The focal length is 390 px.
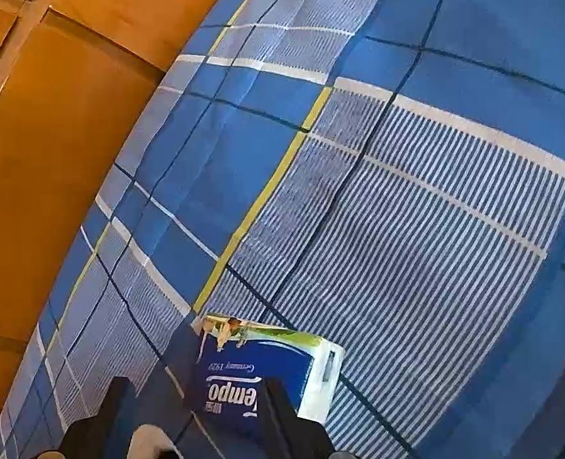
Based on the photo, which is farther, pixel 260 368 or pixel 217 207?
pixel 217 207

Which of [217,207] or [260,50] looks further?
[260,50]

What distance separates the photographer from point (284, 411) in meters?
0.09

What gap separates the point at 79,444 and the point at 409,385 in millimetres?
122

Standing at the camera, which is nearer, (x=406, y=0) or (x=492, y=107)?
(x=492, y=107)

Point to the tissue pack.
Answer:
(255,373)

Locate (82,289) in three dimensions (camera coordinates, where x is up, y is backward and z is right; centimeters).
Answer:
(-5.4, -32.7, -18.8)

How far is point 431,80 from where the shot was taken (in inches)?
7.20

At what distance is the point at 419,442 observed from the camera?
128 millimetres

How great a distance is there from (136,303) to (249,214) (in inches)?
4.47

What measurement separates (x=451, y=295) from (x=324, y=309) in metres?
0.06

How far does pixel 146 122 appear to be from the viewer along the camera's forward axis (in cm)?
35.3

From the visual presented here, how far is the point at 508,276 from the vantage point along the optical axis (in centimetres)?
13.2

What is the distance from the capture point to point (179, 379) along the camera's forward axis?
21.5 cm

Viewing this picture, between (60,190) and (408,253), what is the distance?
362mm

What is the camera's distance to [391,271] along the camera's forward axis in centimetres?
16.4

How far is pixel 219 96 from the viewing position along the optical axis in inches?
11.38

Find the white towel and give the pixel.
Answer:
(151,451)

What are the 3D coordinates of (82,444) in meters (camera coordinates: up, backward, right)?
(-0.049, -0.069, -0.044)

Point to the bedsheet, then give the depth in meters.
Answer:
(486,221), 0.146 meters
